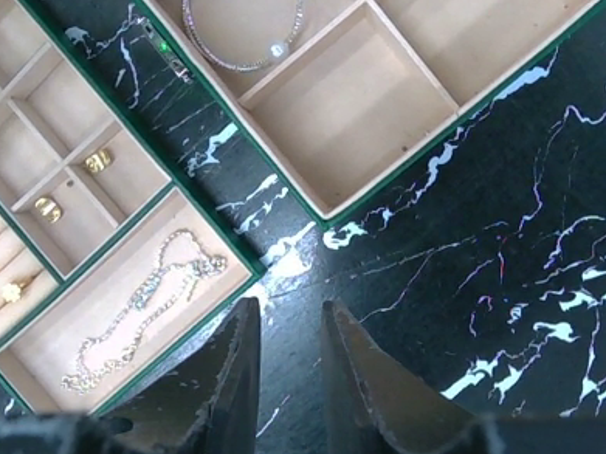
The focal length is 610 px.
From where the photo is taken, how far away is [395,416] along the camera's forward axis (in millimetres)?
78

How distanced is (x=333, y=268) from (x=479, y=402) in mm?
110

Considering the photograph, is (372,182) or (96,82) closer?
(372,182)

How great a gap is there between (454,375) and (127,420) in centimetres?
28.8

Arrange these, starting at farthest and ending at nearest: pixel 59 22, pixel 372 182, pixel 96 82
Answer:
pixel 59 22 → pixel 96 82 → pixel 372 182

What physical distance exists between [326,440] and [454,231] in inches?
5.48

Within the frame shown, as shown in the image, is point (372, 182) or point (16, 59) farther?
point (16, 59)

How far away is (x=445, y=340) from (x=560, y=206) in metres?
0.09

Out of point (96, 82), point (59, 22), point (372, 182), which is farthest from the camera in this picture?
point (59, 22)

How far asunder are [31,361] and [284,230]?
0.17m

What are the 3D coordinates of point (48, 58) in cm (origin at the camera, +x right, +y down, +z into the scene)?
(-13.8, -9.2, 32.8)

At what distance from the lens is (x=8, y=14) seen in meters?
0.34

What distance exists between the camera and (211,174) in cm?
34.0

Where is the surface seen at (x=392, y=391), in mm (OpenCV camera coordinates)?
(13, 24, 88)

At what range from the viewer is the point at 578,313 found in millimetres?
328

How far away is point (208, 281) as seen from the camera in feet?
1.12

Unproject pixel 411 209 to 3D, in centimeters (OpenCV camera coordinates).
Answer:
(5.9, -0.9, 33.1)

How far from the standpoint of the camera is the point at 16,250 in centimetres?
33.4

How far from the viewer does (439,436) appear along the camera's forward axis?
0.07 metres

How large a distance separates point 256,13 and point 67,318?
0.20 meters

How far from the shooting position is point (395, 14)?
1.043ft

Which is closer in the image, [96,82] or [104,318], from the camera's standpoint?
[96,82]

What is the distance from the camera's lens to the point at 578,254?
325 millimetres
